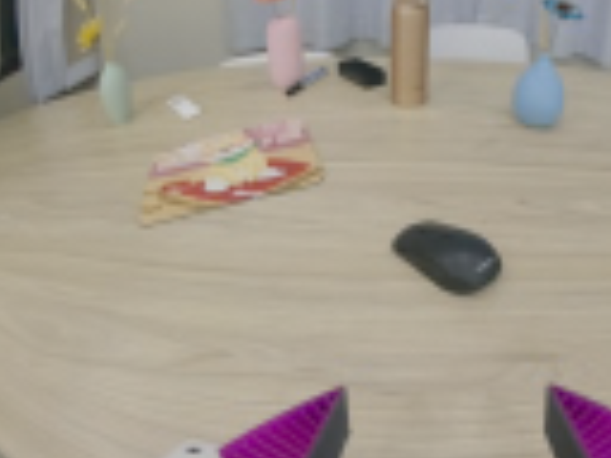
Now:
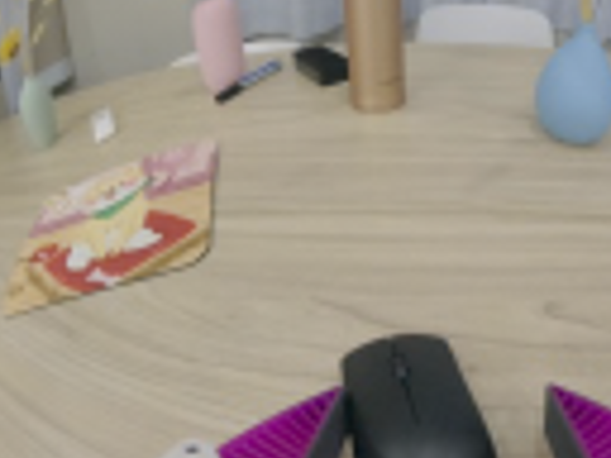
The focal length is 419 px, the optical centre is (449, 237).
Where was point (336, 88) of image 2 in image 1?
[376, 90]
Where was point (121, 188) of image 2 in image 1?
[233, 147]
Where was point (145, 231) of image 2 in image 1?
[270, 169]
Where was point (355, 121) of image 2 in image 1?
[393, 112]
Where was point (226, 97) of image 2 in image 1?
[292, 92]
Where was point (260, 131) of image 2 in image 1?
[331, 115]
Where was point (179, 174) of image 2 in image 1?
[280, 138]
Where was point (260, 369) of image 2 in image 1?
[374, 225]
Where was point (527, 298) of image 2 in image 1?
[508, 198]
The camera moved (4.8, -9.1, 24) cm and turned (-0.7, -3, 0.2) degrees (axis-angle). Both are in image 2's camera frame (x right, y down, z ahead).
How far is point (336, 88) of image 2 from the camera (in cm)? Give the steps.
Same point in image 1: (376, 90)
Lens distortion: too large to triangulate
Depth ≈ 51.3 cm
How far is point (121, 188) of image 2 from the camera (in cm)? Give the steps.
Same point in image 1: (233, 147)
Lens distortion: too large to triangulate
Depth ≈ 33.2 cm
